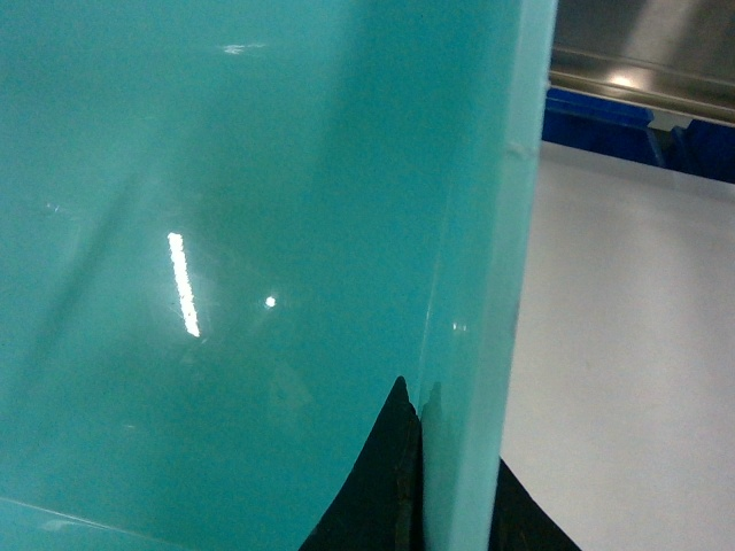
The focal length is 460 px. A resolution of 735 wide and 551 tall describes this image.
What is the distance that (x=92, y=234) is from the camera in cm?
16.6

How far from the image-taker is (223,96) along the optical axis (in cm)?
16.4

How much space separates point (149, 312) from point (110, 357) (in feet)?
0.068

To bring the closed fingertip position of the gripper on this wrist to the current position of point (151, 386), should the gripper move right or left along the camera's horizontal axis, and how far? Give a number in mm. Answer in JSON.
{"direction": "left", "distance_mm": 86}

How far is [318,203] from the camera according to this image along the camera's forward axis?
0.514 ft

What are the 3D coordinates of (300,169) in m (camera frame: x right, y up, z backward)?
(-0.026, 0.040, -0.157)

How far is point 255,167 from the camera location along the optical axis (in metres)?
0.160

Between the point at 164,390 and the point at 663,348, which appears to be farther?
the point at 663,348

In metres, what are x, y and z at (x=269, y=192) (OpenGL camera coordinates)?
(-0.037, 0.032, -0.159)

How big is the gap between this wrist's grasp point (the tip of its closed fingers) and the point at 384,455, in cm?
2.8

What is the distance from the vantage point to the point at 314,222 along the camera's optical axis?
157 mm

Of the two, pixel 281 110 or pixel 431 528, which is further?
pixel 281 110

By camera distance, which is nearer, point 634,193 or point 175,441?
point 175,441

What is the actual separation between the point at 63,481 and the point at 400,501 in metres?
0.148

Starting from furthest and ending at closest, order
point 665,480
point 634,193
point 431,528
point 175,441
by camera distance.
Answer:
point 634,193 > point 665,480 > point 175,441 > point 431,528

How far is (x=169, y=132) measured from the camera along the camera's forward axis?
166 millimetres

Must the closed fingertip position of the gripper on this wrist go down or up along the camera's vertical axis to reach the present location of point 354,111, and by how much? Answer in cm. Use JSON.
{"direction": "up", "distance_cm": 8.2}

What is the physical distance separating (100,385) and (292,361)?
0.069 m

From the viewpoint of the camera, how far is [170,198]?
0.538 feet

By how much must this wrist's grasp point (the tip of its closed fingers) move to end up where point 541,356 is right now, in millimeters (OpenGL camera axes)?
(118, -32, -252)

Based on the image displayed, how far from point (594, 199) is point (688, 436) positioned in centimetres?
21.9

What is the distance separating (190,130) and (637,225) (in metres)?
0.408

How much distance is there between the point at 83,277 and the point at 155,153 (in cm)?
5.2

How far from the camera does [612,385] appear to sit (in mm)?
346

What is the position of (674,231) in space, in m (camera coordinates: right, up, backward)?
(0.280, 0.050, -0.428)

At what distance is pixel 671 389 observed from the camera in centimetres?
34.8

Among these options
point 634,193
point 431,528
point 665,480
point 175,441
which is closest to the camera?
point 431,528
